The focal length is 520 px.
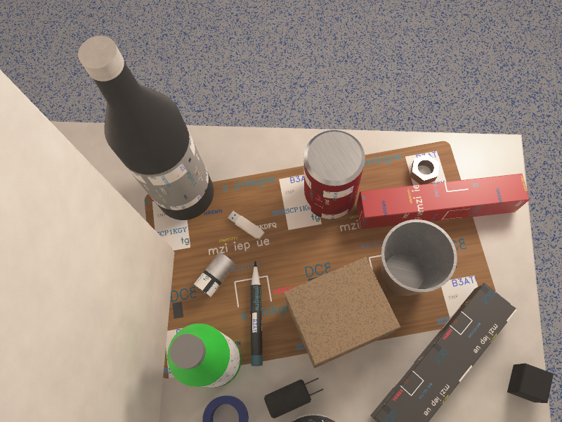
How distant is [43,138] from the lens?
1.082 feet

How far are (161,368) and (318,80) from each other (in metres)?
1.049

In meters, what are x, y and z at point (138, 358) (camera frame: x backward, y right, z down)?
(-0.516, -0.143, 0.147)

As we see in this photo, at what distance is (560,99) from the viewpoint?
4.603 ft

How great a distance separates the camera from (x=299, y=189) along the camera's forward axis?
674mm

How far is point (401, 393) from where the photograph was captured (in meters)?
0.551

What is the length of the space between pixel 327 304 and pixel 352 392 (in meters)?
0.124

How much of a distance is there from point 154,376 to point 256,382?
116mm

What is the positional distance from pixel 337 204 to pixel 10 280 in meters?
0.381

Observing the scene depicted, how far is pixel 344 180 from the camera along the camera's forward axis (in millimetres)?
545

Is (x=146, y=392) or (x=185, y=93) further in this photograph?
(x=185, y=93)

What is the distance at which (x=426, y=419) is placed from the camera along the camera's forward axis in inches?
21.33

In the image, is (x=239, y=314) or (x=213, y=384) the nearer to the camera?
(x=213, y=384)

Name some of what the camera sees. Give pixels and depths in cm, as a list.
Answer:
- plug (246, 225): 65.4 cm
- box (341, 311): 53.9 cm
- block (530, 382): 55.1 cm
- nut (428, 163): 66.8 cm

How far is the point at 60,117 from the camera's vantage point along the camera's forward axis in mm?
1462

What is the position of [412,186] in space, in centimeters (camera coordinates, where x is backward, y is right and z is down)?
(-61.9, 15.7, -2.9)

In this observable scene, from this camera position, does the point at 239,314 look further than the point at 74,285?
Yes

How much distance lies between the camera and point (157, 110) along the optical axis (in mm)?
473
